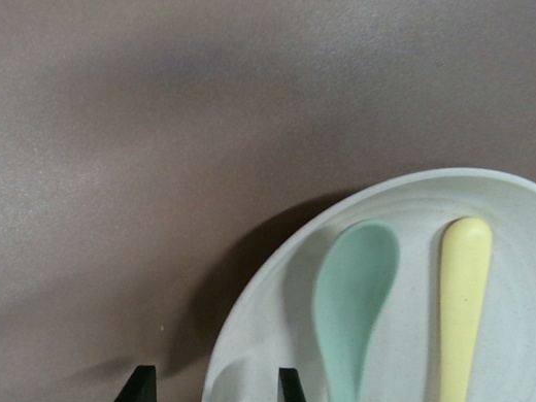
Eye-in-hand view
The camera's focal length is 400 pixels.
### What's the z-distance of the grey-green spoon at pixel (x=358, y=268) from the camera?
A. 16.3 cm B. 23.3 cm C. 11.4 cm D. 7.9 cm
A

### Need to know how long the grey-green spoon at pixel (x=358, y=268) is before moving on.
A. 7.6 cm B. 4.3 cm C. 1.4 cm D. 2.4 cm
A

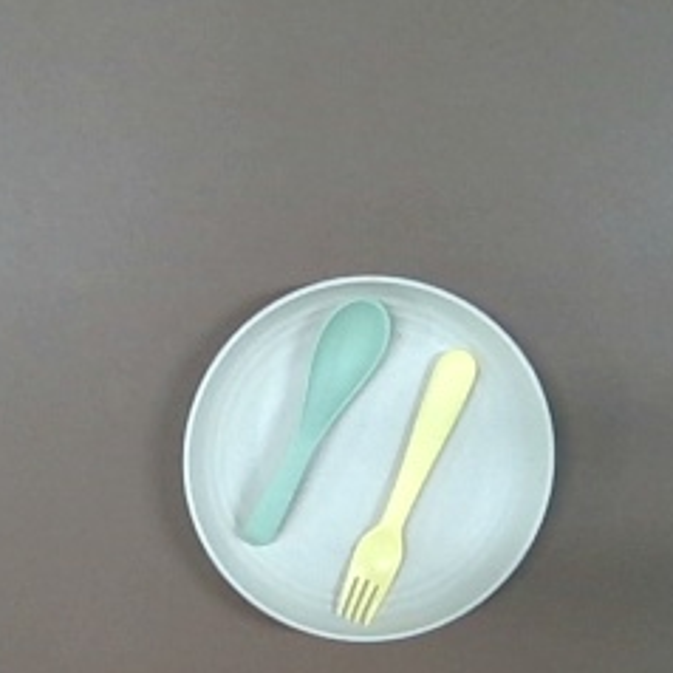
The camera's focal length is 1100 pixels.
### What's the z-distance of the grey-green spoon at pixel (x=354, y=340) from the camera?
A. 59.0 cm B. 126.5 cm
A

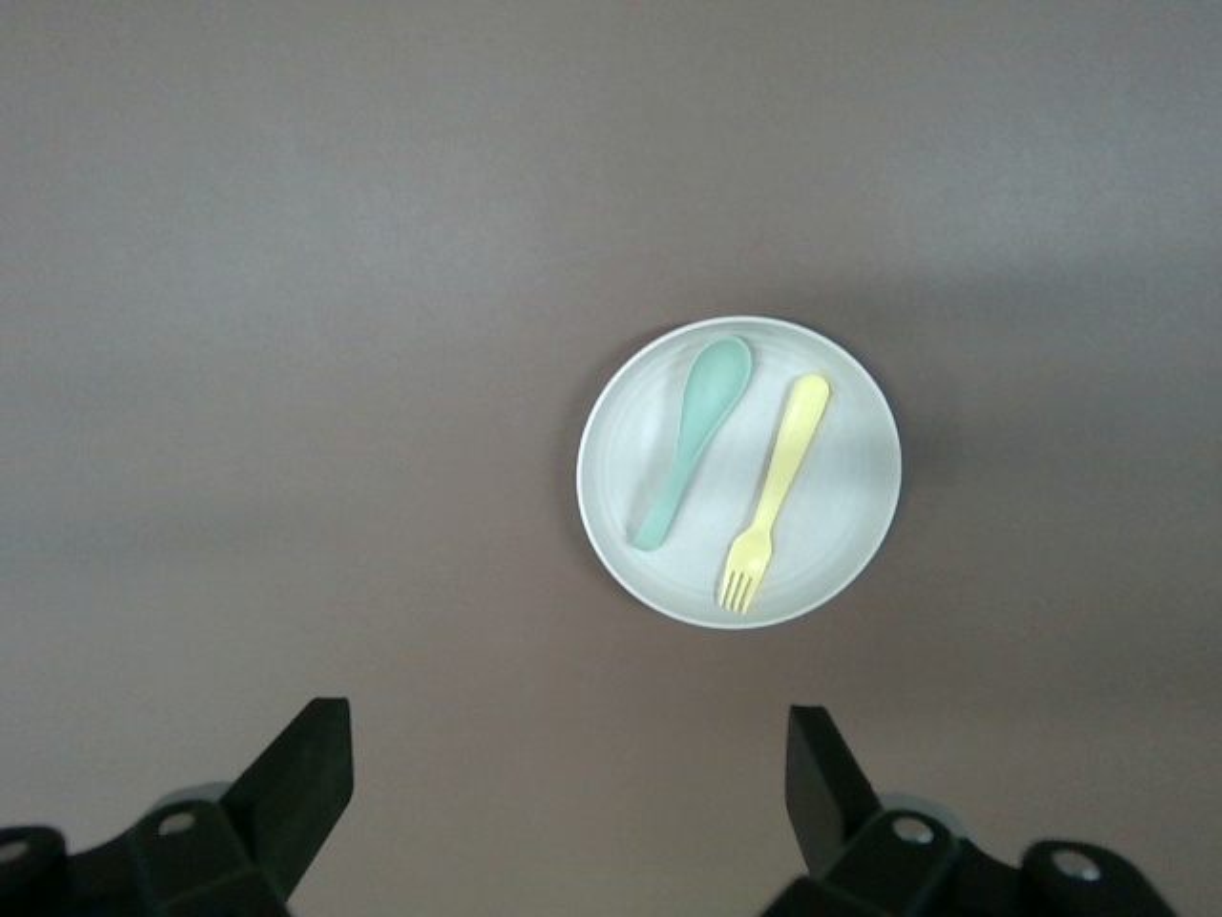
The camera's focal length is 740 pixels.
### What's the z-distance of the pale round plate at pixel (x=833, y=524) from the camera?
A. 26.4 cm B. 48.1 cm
B

